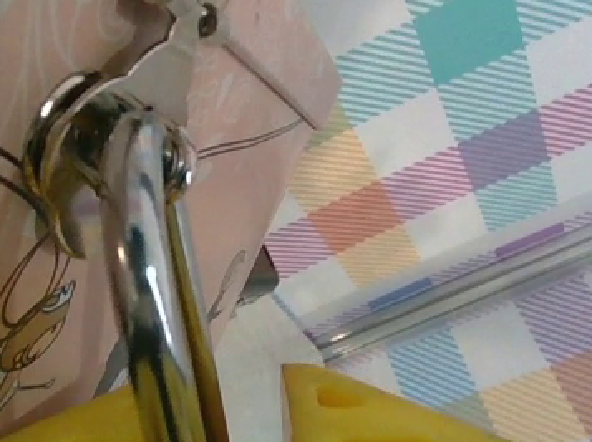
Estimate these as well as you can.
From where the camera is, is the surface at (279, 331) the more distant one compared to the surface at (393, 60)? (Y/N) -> Y
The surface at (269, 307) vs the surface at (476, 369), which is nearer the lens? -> The surface at (269, 307)
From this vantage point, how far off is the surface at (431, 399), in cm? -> ~85.1 cm
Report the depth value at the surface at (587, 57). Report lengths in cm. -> ~64.2 cm
